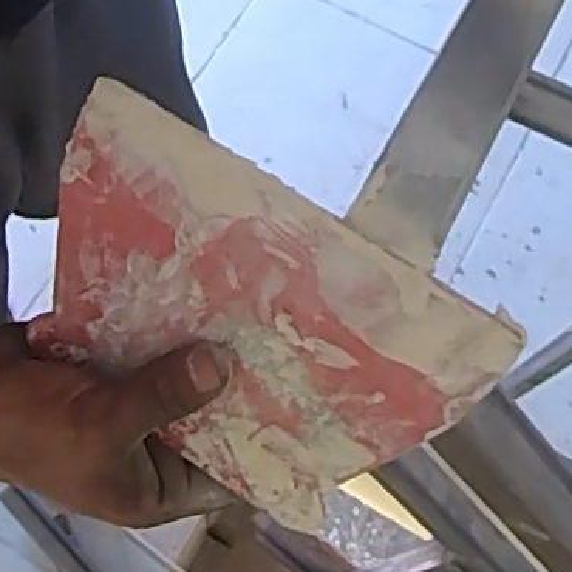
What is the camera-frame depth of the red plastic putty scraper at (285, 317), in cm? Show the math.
Edges: (72, 129), (495, 386)
True size parallel to the image plane ≈ 18.7 cm
Size in the image = √((495 − 72)² + (386 − 129)²) = 495 px
Focal length ≈ 890 px
Depth = focal length × true size ÷ size in the image = 890 × 18.7 ÷ 495 = 33.6 cm
